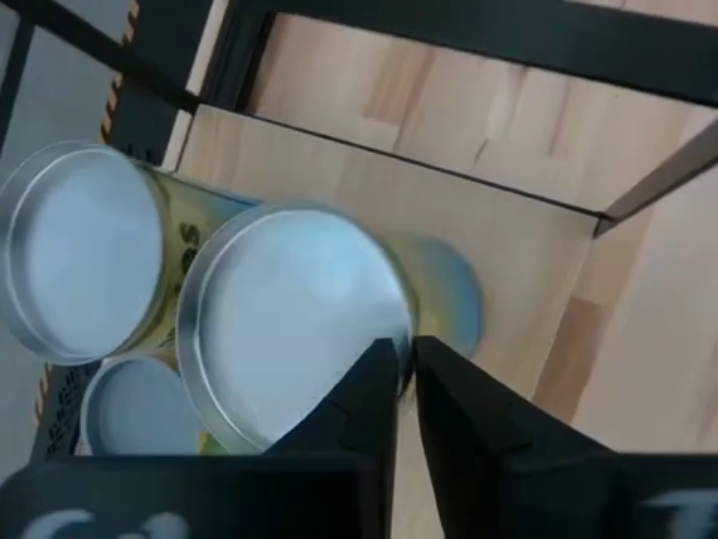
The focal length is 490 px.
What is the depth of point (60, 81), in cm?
142.8
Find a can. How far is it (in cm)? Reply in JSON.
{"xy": [100, 225], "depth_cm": 13.6}
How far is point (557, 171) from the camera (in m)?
0.237
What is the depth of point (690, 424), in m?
0.218
